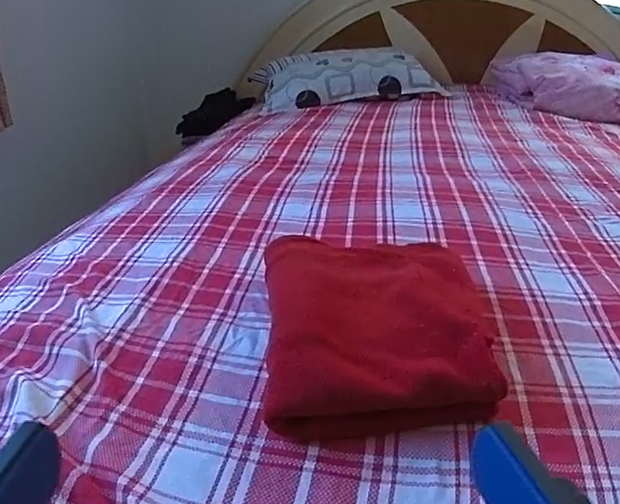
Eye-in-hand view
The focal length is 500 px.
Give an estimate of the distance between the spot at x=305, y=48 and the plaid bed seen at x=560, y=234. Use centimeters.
about 166.1 centimeters
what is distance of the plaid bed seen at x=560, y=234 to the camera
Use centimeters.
about 67.9 centimeters
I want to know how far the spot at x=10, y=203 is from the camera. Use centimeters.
about 149.2 centimeters
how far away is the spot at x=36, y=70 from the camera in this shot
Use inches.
about 60.5 inches
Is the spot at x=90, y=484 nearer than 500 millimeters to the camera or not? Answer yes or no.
yes
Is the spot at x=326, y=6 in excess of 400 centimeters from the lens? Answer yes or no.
no
